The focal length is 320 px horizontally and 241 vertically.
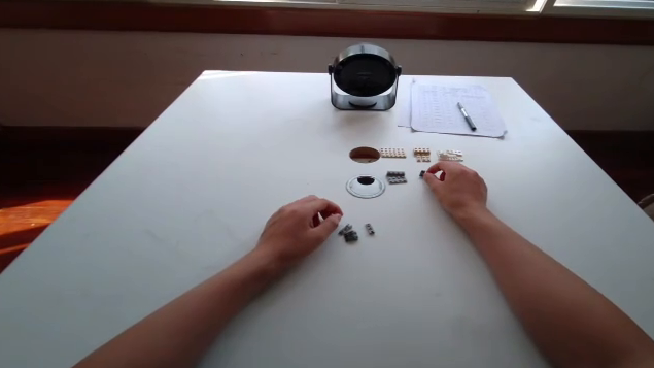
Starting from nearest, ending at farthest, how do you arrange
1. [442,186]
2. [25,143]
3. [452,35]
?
[442,186], [452,35], [25,143]

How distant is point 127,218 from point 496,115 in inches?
30.55

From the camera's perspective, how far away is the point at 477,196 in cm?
46.8

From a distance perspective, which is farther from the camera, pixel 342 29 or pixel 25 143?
pixel 25 143

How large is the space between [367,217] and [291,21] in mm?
1347

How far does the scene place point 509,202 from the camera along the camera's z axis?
51.0cm

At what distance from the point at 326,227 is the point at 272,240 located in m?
0.075

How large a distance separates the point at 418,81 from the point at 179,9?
1.105 metres

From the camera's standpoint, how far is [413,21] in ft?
4.224

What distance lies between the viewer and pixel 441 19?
1.246 m

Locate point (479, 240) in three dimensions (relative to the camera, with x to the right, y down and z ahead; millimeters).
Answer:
(203, 99, 423)

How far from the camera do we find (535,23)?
45.20 inches

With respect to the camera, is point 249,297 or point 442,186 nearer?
point 249,297

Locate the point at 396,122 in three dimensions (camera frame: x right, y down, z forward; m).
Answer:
(0.161, -0.187, 0.701)

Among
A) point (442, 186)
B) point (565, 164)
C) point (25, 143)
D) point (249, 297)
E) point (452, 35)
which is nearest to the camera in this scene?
point (249, 297)

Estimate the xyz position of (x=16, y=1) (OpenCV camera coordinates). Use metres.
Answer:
(-1.313, -1.031, 1.394)

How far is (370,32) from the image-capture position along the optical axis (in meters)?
1.437

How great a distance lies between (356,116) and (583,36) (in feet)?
4.485

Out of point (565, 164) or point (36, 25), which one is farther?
point (36, 25)

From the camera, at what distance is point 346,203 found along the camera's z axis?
20.87 inches

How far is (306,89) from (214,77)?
269 millimetres

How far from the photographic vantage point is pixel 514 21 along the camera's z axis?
1147 mm

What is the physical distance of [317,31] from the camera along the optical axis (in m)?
1.419
